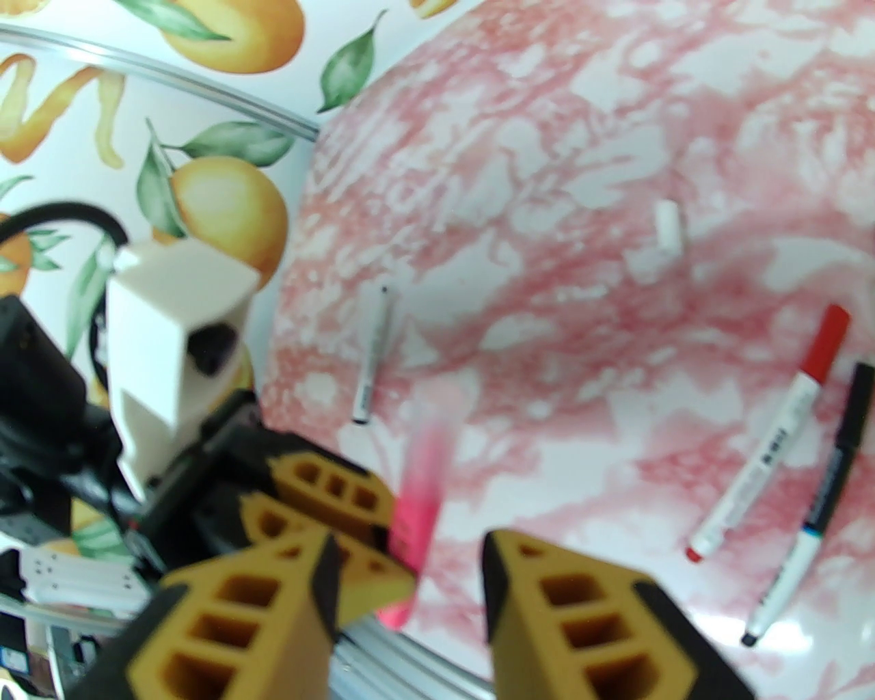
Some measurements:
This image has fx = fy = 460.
**Question:** If the camera's view of one object were obstructed by the other after lining them up, which would be doing the obstructing, the red-capped white pen at pixel (772, 444) or the loose white cap at pixel (668, 230)?
(1) the loose white cap (2) the red-capped white pen
**Answer:** (2) the red-capped white pen

**Question:** If a person described the red-capped white pen at pixel (772, 444) as being to the left of the pink pen at pixel (423, 472) here, did they get it right?
(1) yes (2) no
**Answer:** (2) no

**Question:** Seen from the camera, which direction should I sweep my arm to get from the pink pen at pixel (423, 472) over to the loose white cap at pixel (668, 230): left or right?
(1) right (2) left
**Answer:** (1) right

**Question:** Compared with panning right, does panning the camera left carry less or more chance of the red-capped white pen at pixel (772, 444) blocking the middle of the view?
(1) less (2) more
**Answer:** (1) less

